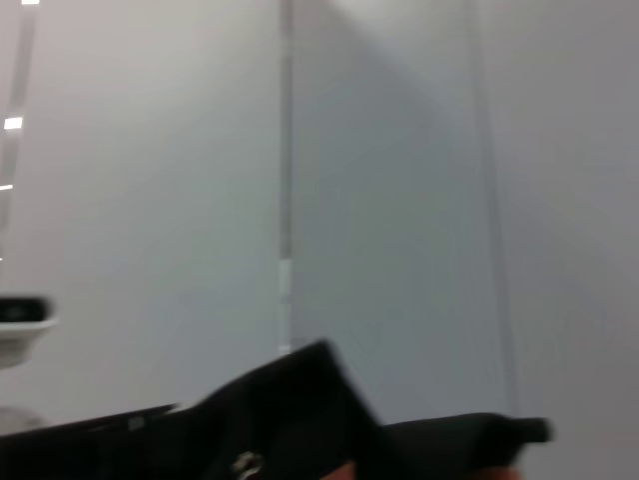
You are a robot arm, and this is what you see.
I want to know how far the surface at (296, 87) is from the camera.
105.1 centimetres
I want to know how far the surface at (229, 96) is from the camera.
102.1 centimetres
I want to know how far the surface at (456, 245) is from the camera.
72.2 centimetres
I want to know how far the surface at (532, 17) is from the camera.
70.0 centimetres
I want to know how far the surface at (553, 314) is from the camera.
61.1 centimetres
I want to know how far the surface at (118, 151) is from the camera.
87.2 centimetres
